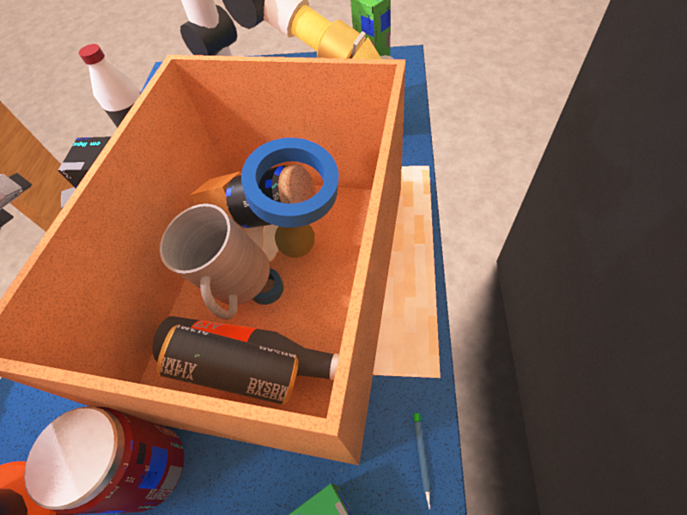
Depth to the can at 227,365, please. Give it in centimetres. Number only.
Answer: 39.7
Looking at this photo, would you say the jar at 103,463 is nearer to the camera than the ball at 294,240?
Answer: yes
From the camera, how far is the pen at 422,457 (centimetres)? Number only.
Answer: 43.4
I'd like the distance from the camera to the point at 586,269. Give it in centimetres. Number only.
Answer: 86.6
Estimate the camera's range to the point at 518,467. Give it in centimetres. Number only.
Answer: 120.6
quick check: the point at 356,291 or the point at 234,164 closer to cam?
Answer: point at 356,291
